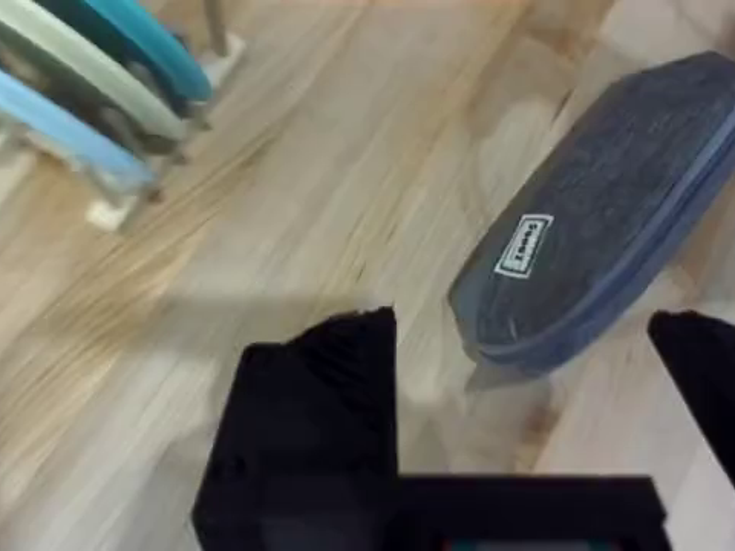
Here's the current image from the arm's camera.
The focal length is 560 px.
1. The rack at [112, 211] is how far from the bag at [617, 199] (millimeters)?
249 millimeters.
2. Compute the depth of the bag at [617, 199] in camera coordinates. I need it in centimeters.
27.5 centimeters.
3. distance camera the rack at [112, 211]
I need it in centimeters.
27.6 centimeters.
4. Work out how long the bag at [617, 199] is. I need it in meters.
0.218 meters.
